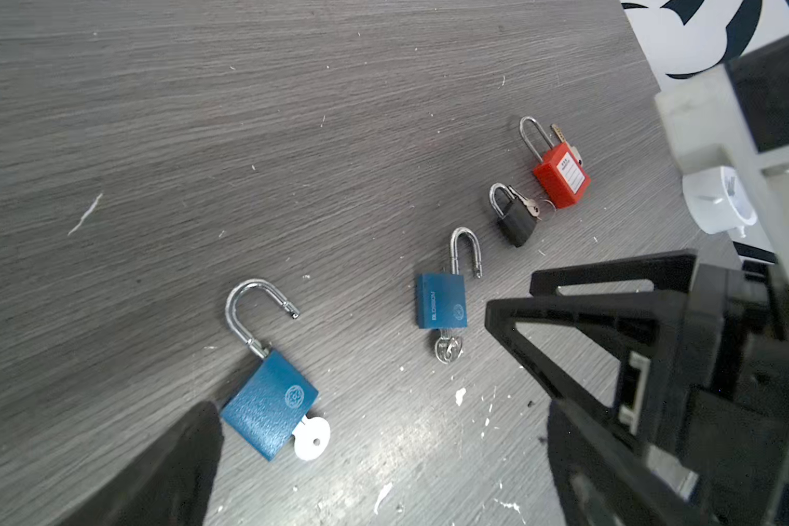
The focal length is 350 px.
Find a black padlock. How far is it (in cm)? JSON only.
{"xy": [518, 219], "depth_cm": 29.1}
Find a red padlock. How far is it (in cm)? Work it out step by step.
Position in the image: (559, 174)
Edge pixels: (532, 172), (570, 145)
Size in the image = √((570 − 532)² + (172 − 145)²) = 47 px
Real size ≈ 4.5 cm
Depth = focal length × real size / size in the image = 350 × 4.5 / 47 = 33.5 cm
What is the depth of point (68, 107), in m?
0.178
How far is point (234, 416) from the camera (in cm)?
16.8
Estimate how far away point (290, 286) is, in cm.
20.8
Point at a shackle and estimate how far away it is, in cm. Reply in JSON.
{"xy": [248, 284], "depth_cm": 19.2}
